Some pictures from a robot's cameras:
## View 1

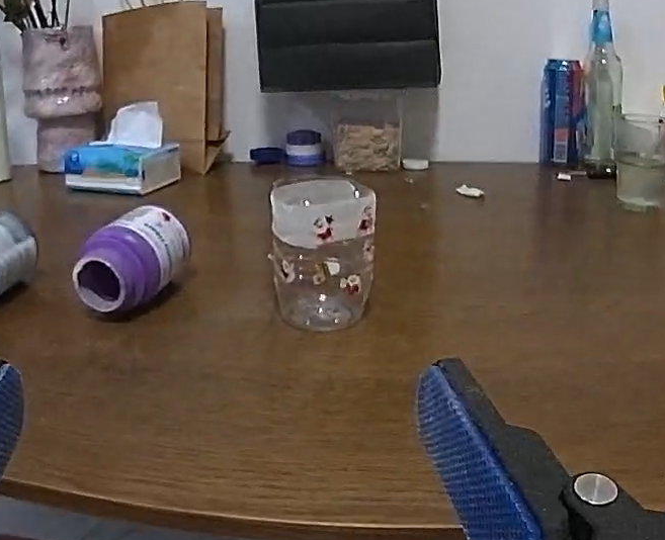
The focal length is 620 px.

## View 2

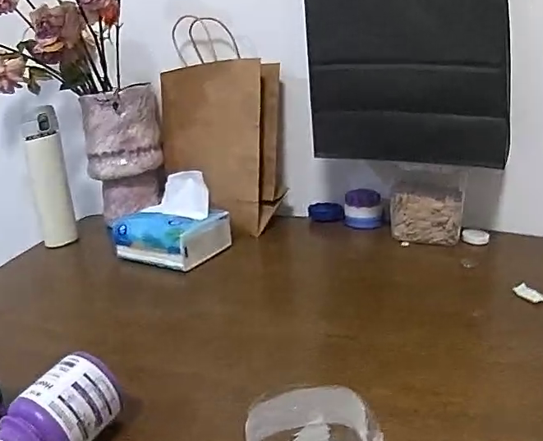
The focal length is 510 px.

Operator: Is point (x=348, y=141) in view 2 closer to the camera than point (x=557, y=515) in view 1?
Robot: No.
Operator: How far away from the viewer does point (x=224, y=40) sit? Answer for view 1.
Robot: Approx. 36.6 inches.
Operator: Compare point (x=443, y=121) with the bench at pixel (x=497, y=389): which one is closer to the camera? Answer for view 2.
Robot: The bench at pixel (x=497, y=389).
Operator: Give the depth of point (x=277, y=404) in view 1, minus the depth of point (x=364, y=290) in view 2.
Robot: -8.8 inches.
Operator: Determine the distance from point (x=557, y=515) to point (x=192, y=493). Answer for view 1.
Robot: Approx. 8.5 inches.
